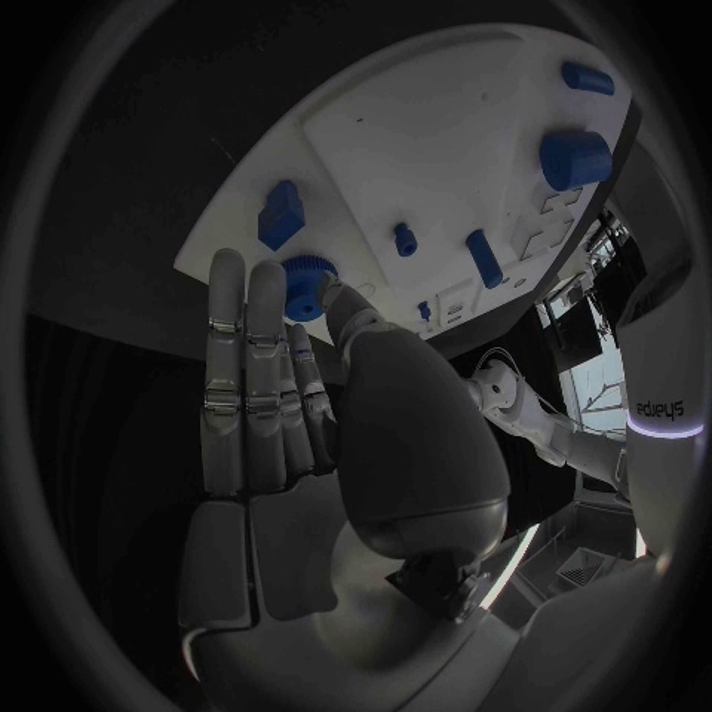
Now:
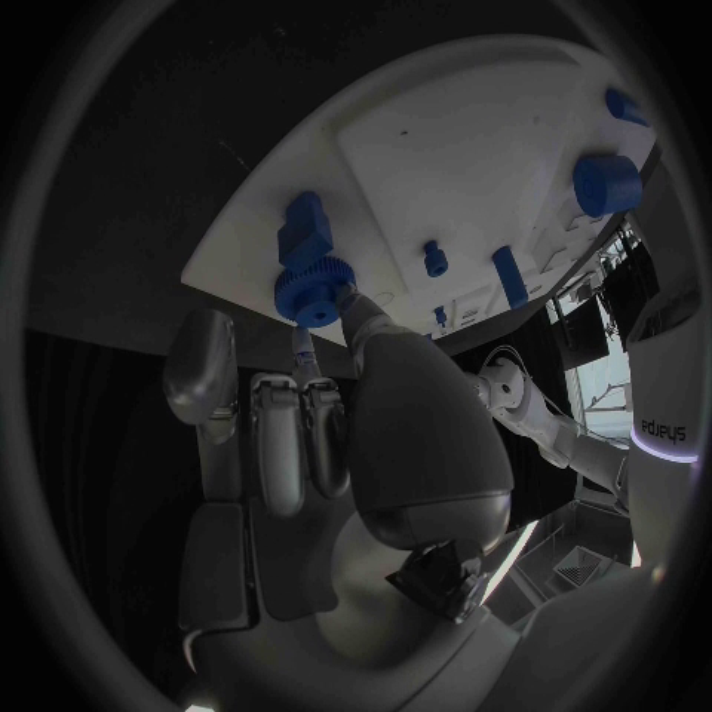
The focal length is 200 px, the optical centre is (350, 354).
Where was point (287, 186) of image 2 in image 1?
[266, 176]
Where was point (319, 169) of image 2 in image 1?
[294, 160]
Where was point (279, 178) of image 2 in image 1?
[260, 169]
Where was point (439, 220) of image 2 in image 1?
[406, 202]
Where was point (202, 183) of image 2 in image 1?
[195, 174]
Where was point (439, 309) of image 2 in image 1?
[423, 304]
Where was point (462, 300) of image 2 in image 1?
[444, 294]
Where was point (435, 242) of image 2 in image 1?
[404, 224]
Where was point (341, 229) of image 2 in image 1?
[317, 216]
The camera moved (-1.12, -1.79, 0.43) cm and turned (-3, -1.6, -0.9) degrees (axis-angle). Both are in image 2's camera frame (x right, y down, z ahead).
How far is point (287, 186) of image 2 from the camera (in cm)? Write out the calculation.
In image 1: (266, 176)
Lens distortion: too large to triangulate
Depth by eye ≈ 7.3 cm
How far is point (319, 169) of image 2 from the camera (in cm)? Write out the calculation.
In image 1: (294, 160)
Lens distortion: too large to triangulate
Depth by eye ≈ 7.0 cm
